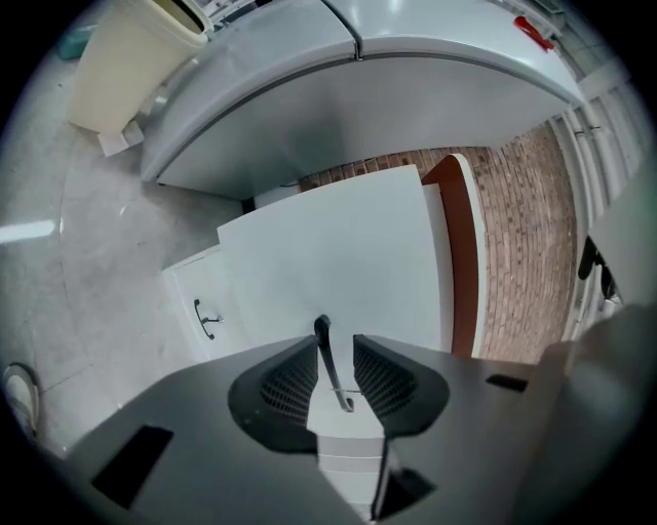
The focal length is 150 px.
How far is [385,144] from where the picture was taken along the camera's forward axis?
0.526 m

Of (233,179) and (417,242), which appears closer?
(417,242)

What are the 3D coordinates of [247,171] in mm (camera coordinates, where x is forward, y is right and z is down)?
(548, -348, -369)

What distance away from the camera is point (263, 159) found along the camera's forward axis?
1.613ft

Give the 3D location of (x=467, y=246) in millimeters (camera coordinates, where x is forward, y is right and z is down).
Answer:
(166, 179, -18)

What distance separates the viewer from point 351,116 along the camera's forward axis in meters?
0.347

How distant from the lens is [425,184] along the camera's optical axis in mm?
238

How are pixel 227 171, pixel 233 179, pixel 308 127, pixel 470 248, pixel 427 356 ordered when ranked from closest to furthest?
pixel 427 356 < pixel 470 248 < pixel 308 127 < pixel 227 171 < pixel 233 179

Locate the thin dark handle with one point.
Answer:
(326,355)

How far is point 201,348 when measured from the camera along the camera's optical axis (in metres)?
0.386

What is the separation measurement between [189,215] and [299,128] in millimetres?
627

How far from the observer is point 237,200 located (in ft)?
2.663

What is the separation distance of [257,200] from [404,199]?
94.3 centimetres

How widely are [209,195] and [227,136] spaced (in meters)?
0.480

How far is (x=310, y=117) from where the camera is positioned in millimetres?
328

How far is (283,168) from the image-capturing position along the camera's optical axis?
0.608m

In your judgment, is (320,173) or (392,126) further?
(320,173)

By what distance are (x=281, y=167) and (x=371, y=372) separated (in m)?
0.733
